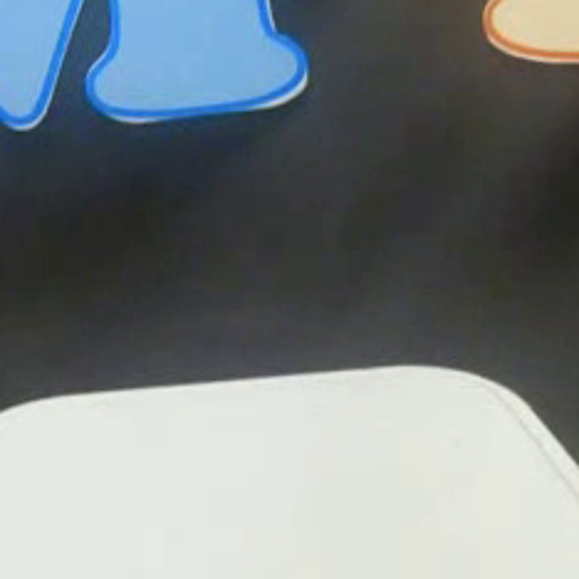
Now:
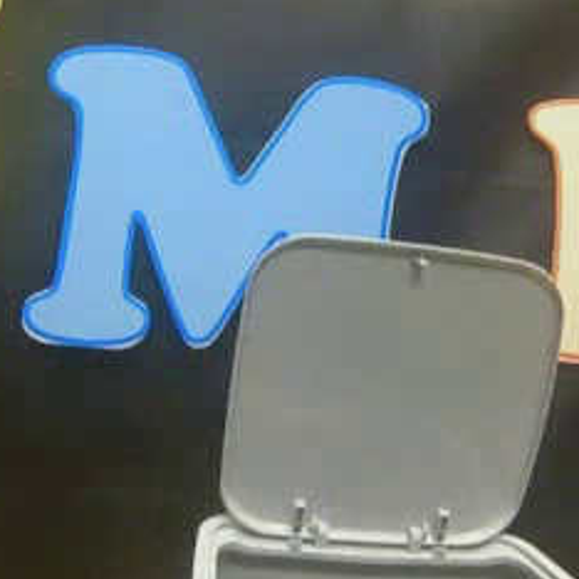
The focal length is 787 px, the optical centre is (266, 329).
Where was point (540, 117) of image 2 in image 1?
out of view
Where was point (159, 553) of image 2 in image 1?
hidden
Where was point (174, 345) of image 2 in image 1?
out of view
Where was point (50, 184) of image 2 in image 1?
out of view
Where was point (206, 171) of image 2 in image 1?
out of view
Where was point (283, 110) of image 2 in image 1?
out of view
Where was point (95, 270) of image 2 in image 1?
out of view
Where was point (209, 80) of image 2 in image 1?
out of view
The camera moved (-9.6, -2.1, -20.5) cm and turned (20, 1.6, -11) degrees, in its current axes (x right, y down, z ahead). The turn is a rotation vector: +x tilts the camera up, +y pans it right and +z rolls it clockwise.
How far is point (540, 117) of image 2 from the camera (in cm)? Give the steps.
Match in image 1: out of view, so can't triangulate
Depth by eye ~ 71.3 cm
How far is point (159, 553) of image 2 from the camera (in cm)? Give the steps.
Match in image 1: hidden, so can't triangulate
Depth by eye ~ 70.3 cm
